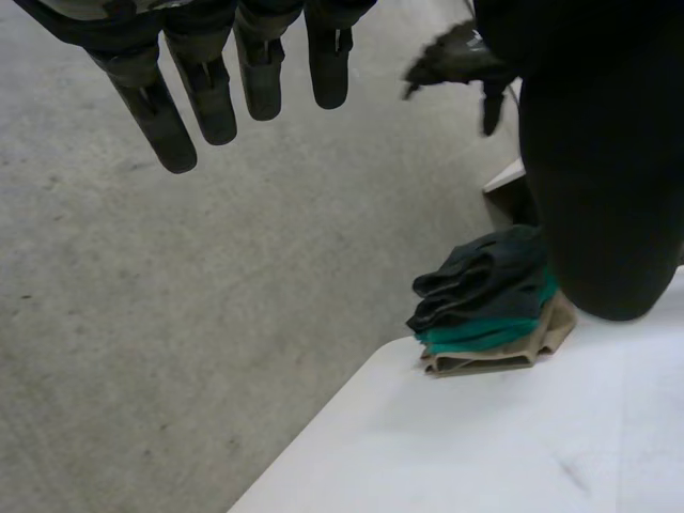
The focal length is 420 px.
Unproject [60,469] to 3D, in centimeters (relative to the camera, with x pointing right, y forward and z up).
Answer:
(-36.0, 52.9, -26.7)

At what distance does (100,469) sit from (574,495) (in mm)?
568

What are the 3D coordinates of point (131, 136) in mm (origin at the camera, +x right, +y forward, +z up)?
(-375, 740, 220)

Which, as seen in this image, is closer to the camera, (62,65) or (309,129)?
(62,65)

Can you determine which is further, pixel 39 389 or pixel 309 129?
pixel 309 129

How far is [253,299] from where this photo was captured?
31.87 inches

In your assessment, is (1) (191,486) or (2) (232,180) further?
(2) (232,180)

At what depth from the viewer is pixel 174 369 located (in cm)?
66.7

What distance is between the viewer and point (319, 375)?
86.2 cm

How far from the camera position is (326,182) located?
1068 mm

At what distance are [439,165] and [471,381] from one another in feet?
3.537

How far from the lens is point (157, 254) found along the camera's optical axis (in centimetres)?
70.6

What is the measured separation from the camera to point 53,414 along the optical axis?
54.2 centimetres

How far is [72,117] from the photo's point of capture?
2.225 feet

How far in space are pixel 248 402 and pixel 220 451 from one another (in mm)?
91

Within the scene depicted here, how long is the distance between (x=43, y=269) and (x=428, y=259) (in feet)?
3.212

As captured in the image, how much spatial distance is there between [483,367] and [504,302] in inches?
5.26

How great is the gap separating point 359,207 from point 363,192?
5.7 cm

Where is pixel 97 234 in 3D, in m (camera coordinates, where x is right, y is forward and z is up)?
(-0.382, 0.648, 0.040)

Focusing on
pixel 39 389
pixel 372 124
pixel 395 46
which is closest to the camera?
pixel 39 389

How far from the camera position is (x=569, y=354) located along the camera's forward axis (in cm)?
55.7

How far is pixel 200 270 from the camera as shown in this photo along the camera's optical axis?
29.60 inches

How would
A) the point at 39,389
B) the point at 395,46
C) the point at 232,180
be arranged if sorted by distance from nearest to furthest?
the point at 39,389 → the point at 232,180 → the point at 395,46
